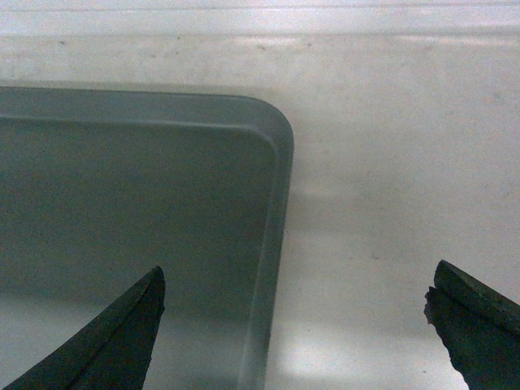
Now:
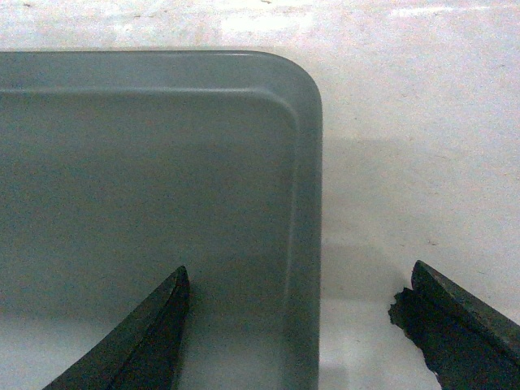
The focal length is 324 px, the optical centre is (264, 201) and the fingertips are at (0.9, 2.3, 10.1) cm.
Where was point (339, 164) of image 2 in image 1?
[308, 190]
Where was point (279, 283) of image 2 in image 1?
[250, 287]
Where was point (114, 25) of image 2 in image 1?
[133, 63]
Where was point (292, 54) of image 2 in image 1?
[277, 96]
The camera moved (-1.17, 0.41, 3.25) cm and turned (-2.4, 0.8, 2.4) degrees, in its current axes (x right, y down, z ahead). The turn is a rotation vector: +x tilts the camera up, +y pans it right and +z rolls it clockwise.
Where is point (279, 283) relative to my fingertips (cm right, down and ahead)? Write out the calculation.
Match in image 1: (250, 287)
Lens distortion: small
Corrected for the turn = (250, 287) rotated by (2.4, -0.8, -2.4) degrees = (249, 273)
Shift in x = 249 − 279 = -30 px
Pixels from centre = 249 − 264 = -15 px
Depth = (focal length × move right − pixels from centre × move ahead) ÷ shift = (324 × (-1.17) − (-15) × 3.25) ÷ (-30) = (-379.08 − (-48.75)) ÷ (-30) = -330.33 ÷ (-30) = 11.0 cm
Right of the camera = (x − centre x) × depth ÷ focal length = (279 − 264) × 11.0 ÷ 324 = 0.5 cm
Down from the camera = (y − centre y) × depth ÷ focal length = (283 − 201) × 11.0 ÷ 324 = 2.8 cm
Offset = (right, down, depth) − fingertips = (0.5, 2.8, 11.0) − (0.9, 2.3, 10.1) = (-0.4, 0.5, 0.9) cm
Between the fingers? yes
